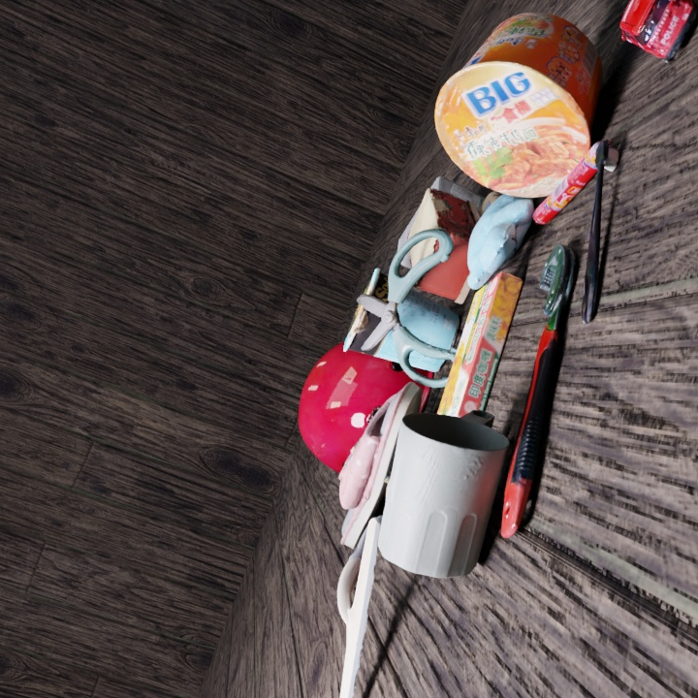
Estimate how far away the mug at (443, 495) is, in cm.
69.6
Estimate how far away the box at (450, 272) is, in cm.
108.8
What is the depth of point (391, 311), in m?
0.984
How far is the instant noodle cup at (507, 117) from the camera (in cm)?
84.8
